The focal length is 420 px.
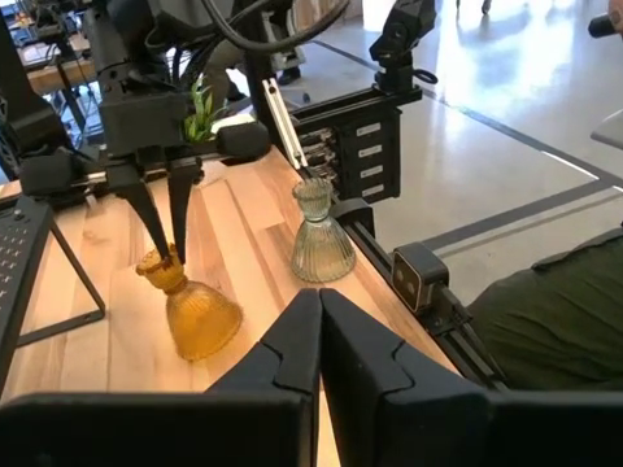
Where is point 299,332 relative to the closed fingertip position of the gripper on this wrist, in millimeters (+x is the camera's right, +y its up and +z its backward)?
(-5, 2, 31)

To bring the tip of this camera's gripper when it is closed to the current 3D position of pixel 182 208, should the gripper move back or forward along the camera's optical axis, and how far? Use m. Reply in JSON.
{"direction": "forward", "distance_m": 0.248}

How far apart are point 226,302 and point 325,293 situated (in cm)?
34.5

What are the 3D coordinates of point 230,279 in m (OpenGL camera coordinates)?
(-0.098, -0.055, -0.499)

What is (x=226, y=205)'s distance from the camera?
64.6 centimetres

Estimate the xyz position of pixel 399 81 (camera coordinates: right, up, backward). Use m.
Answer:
(0.174, 0.306, -0.859)

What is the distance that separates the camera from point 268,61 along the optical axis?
0.73 metres

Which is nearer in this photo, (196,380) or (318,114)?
(196,380)

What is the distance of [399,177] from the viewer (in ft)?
3.15

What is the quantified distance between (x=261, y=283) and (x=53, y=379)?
0.24 m

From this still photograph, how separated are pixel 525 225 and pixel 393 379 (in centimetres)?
222.8

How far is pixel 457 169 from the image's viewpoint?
2.57m

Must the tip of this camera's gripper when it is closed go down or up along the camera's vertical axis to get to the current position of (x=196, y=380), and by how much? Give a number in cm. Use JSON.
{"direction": "down", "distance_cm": 11.7}

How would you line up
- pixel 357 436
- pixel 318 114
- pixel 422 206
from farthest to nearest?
pixel 422 206
pixel 318 114
pixel 357 436

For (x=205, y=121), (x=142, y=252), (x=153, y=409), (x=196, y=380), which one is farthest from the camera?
(x=205, y=121)

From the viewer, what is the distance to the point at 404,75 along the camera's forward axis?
0.86 metres

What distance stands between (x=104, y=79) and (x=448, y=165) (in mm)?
2558

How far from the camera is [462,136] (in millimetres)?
2907

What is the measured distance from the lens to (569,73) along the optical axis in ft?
11.57

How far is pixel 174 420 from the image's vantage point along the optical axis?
3.4 cm

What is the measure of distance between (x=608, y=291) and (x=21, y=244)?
0.79m

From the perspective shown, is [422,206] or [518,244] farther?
[422,206]

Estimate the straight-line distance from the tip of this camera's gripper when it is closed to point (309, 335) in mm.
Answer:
33

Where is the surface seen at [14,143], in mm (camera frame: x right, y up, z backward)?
(-476, 145, -639)

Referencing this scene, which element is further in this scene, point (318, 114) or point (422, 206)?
point (422, 206)

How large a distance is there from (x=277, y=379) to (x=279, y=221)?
531 millimetres

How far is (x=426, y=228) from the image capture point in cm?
214.2
